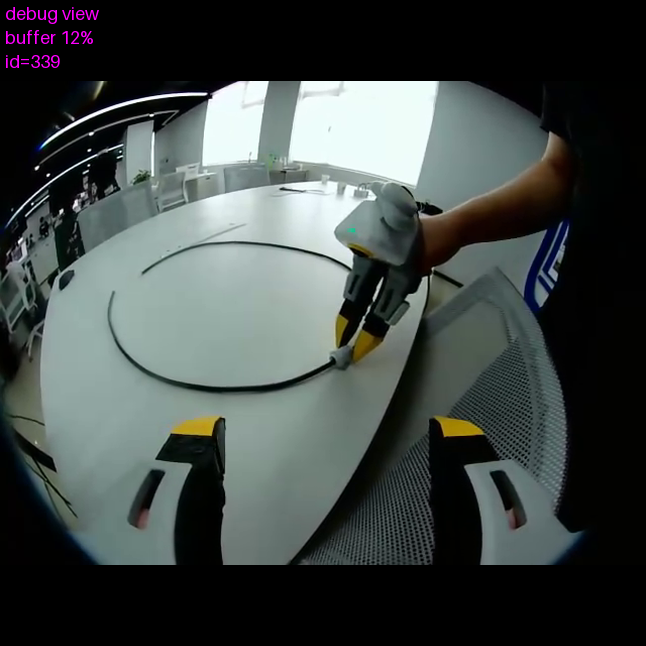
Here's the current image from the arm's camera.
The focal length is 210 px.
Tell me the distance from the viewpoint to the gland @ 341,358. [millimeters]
About 261 mm.
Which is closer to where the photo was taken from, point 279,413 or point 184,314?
point 279,413
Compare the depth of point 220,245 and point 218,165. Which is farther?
I'd go with point 218,165.
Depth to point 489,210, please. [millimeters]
186 mm.
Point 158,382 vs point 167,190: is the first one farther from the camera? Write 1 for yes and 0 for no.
0
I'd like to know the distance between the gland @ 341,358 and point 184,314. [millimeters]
Best guess: 258 mm.
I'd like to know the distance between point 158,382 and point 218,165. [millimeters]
Close to 4427 mm.
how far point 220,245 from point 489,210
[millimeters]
I'd say 567 mm.
